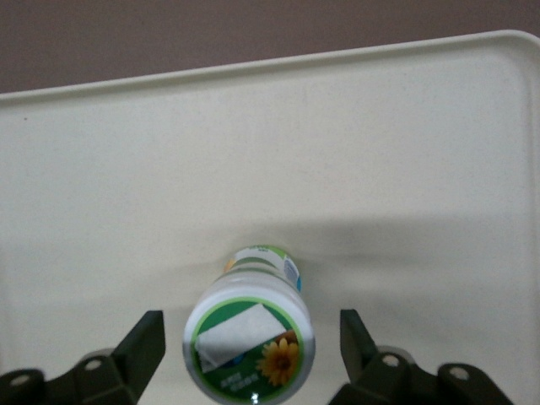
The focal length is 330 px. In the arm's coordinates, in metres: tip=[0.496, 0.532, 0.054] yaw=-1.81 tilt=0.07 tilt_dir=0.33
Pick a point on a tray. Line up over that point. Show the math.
Tray: at (253, 151)
Where the gripper would land: (253, 314)
Gap right in the picture ≈ -0.005 m
Gap up in the picture ≈ 0.082 m
Picture right, in the arm's axes = (cos(yaw), sin(yaw)) = (cos(-1.81), sin(-1.81)) = (-0.237, -0.972)
Picture up, in the arm's axes = (-sin(yaw), cos(yaw)) = (0.972, -0.237)
Move = gap right × picture right + gap up × picture up = -0.005 × (-0.237, -0.972) + 0.082 × (0.972, -0.237) = (0.081, -0.015) m
Goal = tip + move = (0.496, 0.532) + (0.081, -0.015) = (0.577, 0.517) m
Length of the move = √(0.081² + (-0.015)²) = 0.082 m
Already lined up (within 0.02 m)? 0.082 ≥ 0.02, so no
